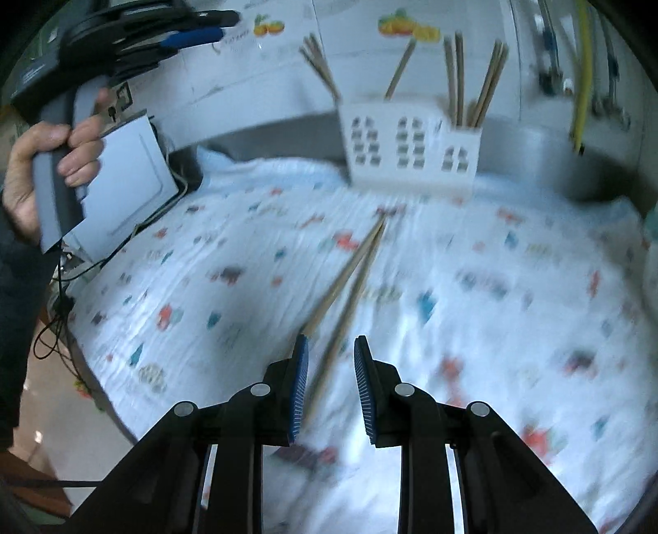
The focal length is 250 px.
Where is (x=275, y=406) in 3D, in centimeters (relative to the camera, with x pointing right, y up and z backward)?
(-1.7, -4.1, -7.3)

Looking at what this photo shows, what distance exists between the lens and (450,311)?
0.196 meters

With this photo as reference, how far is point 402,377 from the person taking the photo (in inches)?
6.53

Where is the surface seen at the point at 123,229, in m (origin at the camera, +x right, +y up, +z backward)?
(-0.462, 0.113, -0.430)

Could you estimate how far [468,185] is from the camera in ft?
0.980

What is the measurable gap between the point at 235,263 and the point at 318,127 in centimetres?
29.1

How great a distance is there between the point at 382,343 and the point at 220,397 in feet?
0.452

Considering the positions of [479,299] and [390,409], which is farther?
[479,299]

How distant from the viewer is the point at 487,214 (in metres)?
0.282

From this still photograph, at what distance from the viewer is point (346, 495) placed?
0.372 feet

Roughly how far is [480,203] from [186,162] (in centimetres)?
68.0

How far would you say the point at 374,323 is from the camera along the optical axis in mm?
203

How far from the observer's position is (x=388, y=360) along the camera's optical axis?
177 mm

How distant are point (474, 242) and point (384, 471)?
24.3 centimetres

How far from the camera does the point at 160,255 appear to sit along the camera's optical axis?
353mm

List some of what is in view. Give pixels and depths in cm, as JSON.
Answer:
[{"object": "patterned cloth", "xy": [493, 328], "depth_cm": 17.4}, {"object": "white appliance", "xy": [123, 185], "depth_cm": 40.0}, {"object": "white slotted utensil holder", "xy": [411, 143], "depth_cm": 28.0}]

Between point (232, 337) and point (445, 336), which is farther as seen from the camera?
point (232, 337)

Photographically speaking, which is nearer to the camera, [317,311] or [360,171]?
[317,311]
